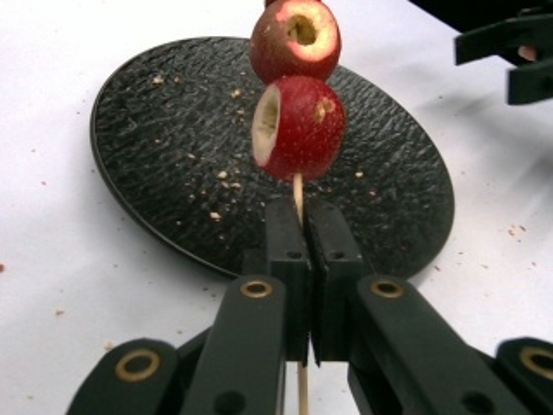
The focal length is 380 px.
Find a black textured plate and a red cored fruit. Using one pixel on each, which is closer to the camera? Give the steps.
Black textured plate: pixel (175, 102), depth ~ 22.6 cm
Red cored fruit: pixel (298, 127), depth ~ 9.1 cm
Depths: 9.1 < 22.6
Answer: red cored fruit
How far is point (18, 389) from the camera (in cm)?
12.7
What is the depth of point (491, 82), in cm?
40.0
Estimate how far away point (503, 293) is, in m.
0.21
